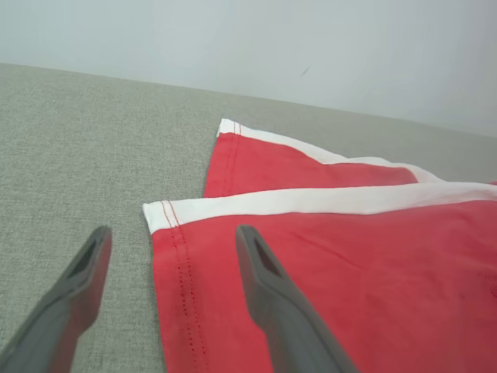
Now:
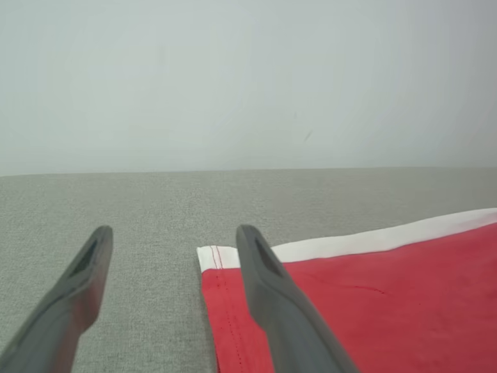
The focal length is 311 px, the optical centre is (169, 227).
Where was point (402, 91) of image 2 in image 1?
[409, 41]
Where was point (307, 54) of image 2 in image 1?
out of view
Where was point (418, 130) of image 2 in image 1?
[414, 87]
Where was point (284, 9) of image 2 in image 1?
out of view
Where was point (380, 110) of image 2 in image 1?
[383, 57]
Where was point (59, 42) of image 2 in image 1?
out of view
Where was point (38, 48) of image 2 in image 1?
out of view
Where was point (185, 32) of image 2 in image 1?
out of view
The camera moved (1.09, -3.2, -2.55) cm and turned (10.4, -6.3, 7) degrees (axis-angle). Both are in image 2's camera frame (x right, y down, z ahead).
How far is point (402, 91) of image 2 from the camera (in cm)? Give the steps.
In image 1: (409, 41)
Lens distortion: too large to triangulate
Depth by eye: about 53.4 cm
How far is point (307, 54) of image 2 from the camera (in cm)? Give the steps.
In image 1: out of view, so can't triangulate
Depth by eye: about 50.1 cm
